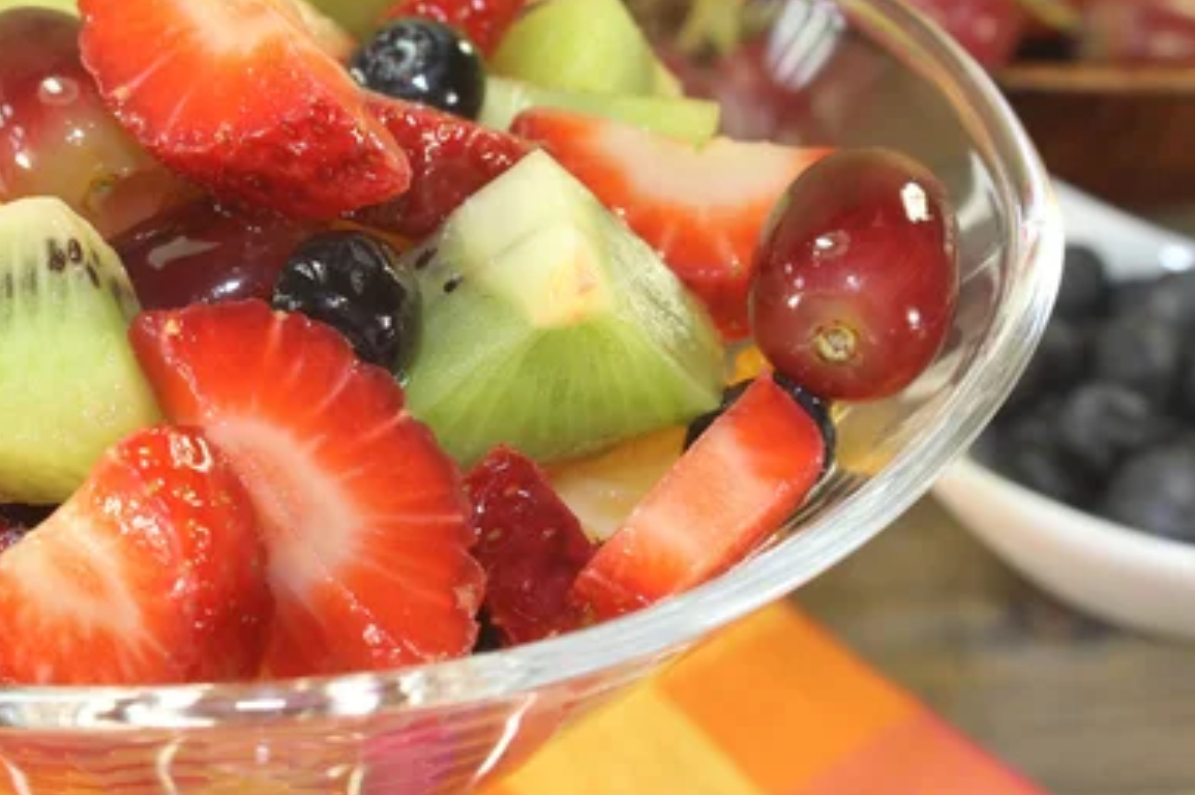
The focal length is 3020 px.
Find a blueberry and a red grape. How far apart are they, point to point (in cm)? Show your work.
Blueberry: at (355, 293), depth ≈ 27.4 cm
Red grape: at (855, 274), depth ≈ 28.3 cm
Offset across the image ≈ 4.7 cm
Depth offset = 28.3 - 27.4 = 0.9 cm
Total distance = √(offset across the image² + depth offset²) = √(4.7² + 0.9²) = 4.8 cm
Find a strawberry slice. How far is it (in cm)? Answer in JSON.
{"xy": [324, 486], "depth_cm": 26.3}
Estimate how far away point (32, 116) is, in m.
0.292
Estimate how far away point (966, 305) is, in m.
0.292
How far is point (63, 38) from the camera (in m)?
0.299
